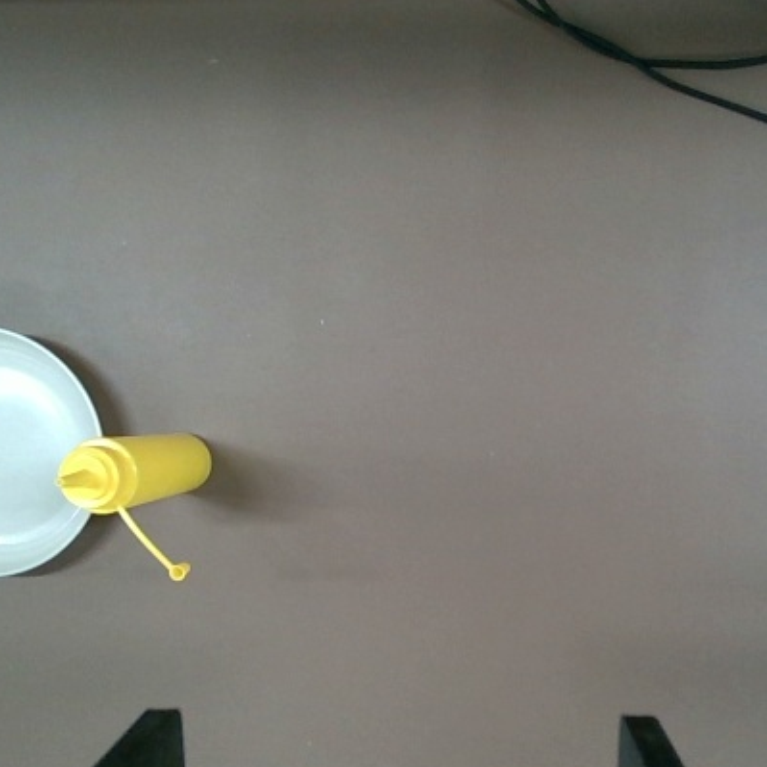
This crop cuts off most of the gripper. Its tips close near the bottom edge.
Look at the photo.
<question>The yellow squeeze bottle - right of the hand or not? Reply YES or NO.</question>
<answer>NO</answer>
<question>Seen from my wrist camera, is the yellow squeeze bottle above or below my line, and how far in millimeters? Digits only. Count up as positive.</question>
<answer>17</answer>
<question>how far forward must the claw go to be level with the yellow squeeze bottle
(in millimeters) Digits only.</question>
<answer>290</answer>
